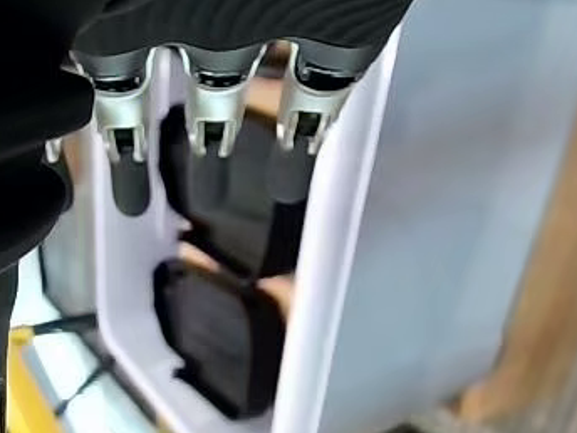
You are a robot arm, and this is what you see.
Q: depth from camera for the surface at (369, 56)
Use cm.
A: 11.7 centimetres.
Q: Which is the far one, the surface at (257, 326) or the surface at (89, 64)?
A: The surface at (257, 326).
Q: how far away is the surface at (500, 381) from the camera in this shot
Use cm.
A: 57.6 centimetres.
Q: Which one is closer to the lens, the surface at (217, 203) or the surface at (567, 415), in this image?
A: The surface at (217, 203).
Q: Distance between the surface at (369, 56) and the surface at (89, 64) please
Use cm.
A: 6.3 centimetres.
